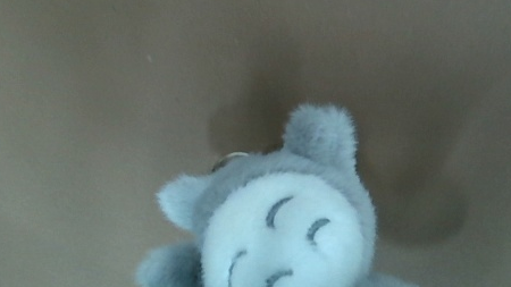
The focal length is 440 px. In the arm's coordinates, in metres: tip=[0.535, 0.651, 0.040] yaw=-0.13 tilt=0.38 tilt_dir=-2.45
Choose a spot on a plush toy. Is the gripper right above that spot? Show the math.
Plush toy: at (281, 221)
Spot straight below the gripper: (302, 217)
Error right in the image ≈ 0.012 m, after correcting for the viewing angle (in raw pixels, the point is left of the landing spot)
Error up in the image ≈ 0.047 m
Image right, in the arm's axes = (cos(yaw), sin(yaw)) = (cos(-0.13), sin(-0.13)) = (0.992, -0.130)
Image up, in the arm's axes = (-sin(yaw), cos(yaw)) = (0.130, 0.992)
Move = error right * image right + error up * image up = 0.012 * (0.992, -0.130) + 0.047 * (0.130, 0.992) = (0.018, 0.045) m
Goal = tip + move = (0.535, 0.651) + (0.018, 0.045) = (0.553, 0.696) m
Distance to move = sqrt(0.018^2 + 0.045^2) = 0.048 m
Lined up (within 0.02 m)? 0.048 >= 0.02, so no
